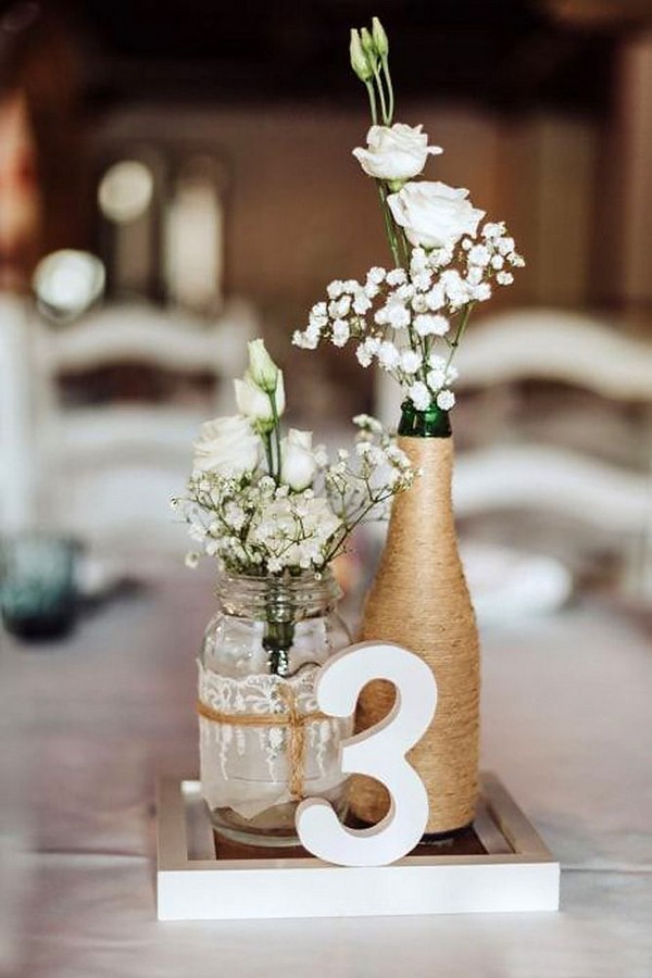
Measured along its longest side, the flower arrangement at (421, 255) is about 26 cm.
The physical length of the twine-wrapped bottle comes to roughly 29 cm.
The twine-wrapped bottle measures 8 cm across.
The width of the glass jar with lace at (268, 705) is 11 cm.
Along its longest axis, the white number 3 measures 15 cm.
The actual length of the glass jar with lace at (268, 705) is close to 18 cm.
